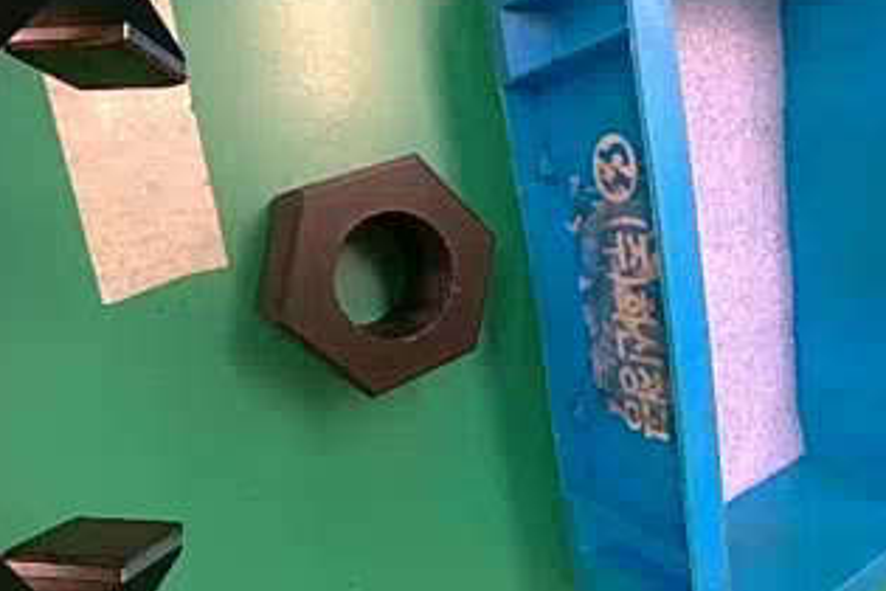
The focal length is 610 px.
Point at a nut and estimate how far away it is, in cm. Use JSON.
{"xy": [395, 195], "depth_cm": 23.9}
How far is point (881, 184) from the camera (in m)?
0.361
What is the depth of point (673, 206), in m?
0.235
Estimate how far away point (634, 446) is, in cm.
30.7
